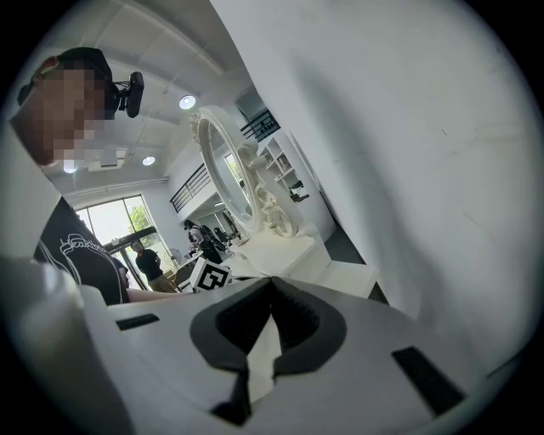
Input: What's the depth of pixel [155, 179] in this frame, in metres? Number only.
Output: 4.643
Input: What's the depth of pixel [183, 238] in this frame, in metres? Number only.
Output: 5.162
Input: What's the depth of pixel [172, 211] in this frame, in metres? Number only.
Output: 5.234
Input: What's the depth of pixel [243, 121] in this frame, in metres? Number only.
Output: 3.826
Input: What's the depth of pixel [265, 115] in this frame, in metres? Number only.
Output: 3.589
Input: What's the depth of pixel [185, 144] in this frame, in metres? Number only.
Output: 4.327
